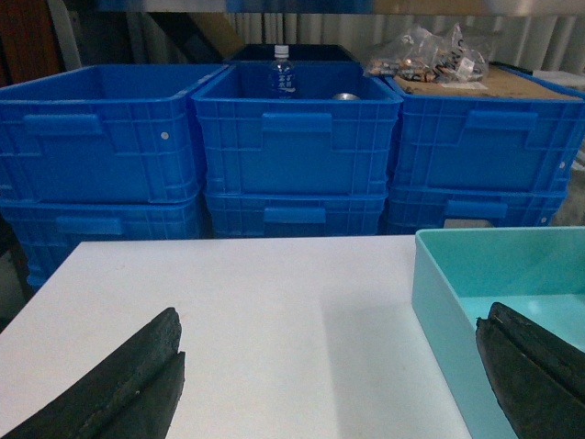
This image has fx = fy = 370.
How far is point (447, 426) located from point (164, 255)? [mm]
It's about 429 millimetres.
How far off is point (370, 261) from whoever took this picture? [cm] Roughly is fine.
It's 55 centimetres away.
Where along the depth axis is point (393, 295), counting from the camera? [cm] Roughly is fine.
48 centimetres.
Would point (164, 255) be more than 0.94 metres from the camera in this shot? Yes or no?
No
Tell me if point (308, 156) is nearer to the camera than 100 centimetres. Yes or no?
Yes
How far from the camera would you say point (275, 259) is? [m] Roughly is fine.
About 0.55 metres from the camera.
